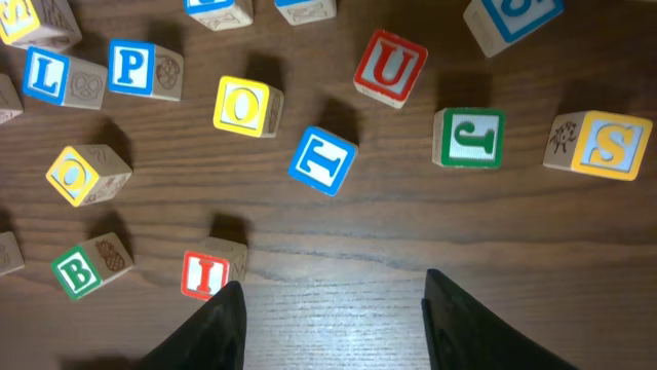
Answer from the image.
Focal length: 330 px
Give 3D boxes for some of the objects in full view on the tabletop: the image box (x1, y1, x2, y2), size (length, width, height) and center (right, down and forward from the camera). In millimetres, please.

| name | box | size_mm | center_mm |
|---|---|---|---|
| wooden letter block | [543, 111, 653, 181] | [33, 30, 31] | [138, -21, 177] |
| wooden letter block | [214, 76, 284, 138] | [34, 30, 31] | [-45, -46, 201] |
| wooden letter block | [108, 39, 184, 101] | [34, 30, 30] | [-112, -71, 208] |
| wooden letter block | [46, 145, 132, 207] | [34, 33, 31] | [-158, -8, 223] |
| wooden letter block | [51, 232, 133, 300] | [33, 32, 30] | [-163, 56, 233] |

